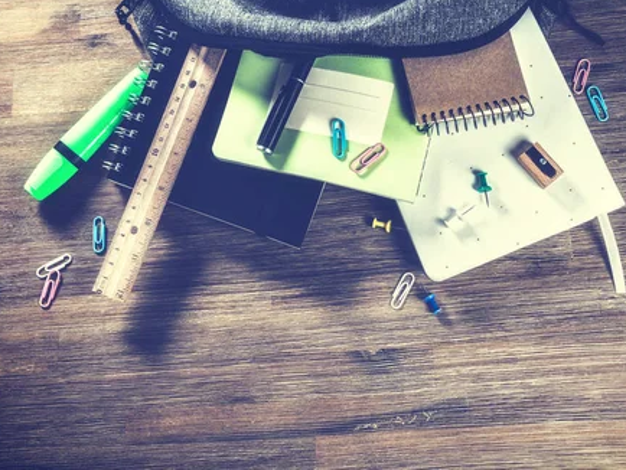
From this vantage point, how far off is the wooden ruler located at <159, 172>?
The wooden ruler located at <159, 172> sits about 47.2 cm away.

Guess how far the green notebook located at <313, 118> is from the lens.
It's about 46.2 cm away.

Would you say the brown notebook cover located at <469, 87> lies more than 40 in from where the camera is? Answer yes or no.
no

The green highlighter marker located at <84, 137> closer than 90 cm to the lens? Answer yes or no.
yes

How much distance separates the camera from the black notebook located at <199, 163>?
It's roughly 49.1 cm from the lens.

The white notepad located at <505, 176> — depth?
About 47.9 cm from the camera.

